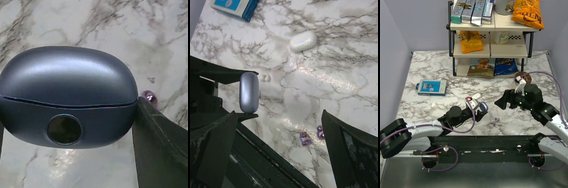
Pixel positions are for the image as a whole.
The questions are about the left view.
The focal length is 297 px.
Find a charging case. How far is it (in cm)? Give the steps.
Position in the image: (67, 97)
Opposite edges: (66, 46), (66, 148)
Size in pixels = 148 − 46 = 102 px
Actual size ≈ 4.4 cm
Distance = focal length × actual size ÷ size in pixels = 297 × 4.4 ÷ 102 = 12.8 cm
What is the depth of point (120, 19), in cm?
35.8
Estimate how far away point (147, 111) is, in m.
0.121
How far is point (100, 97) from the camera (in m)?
0.121
